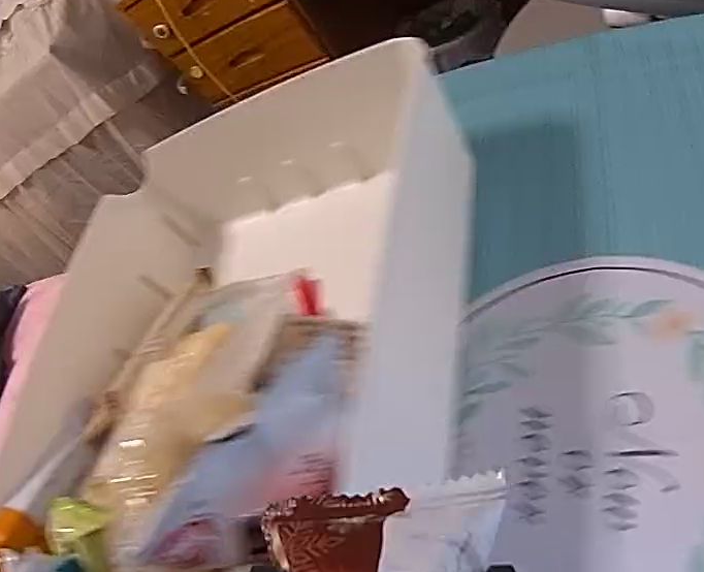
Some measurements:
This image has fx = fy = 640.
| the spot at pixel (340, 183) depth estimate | 42.0 centimetres. |
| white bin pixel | (416, 286) |
